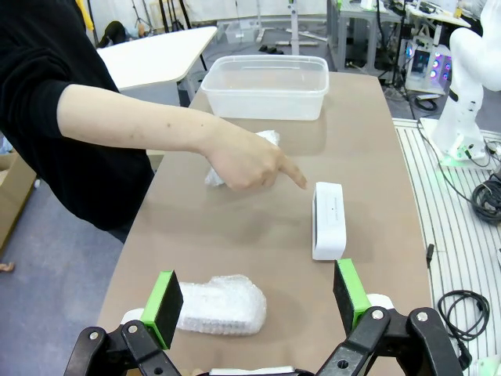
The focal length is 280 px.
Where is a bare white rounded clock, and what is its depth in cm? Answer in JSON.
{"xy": [329, 220], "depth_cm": 45.6}
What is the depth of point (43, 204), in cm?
192.2
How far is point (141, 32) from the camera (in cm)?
374.8
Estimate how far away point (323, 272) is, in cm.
47.2
